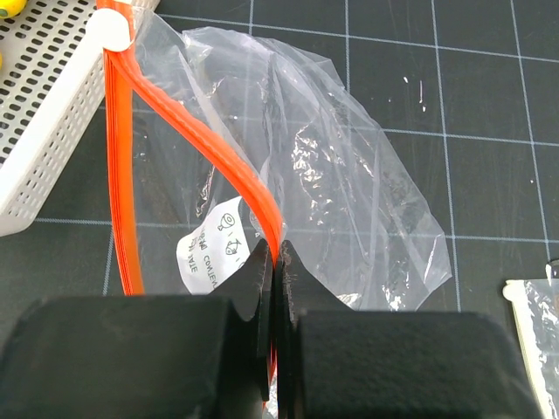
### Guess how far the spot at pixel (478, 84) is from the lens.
37.9 centimeters

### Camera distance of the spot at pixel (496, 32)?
40.0 centimeters

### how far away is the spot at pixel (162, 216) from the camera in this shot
30.1 centimeters

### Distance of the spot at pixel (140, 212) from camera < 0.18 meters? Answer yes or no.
no

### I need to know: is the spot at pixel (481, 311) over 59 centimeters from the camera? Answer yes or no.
no

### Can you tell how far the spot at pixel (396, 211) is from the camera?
33.0 centimeters

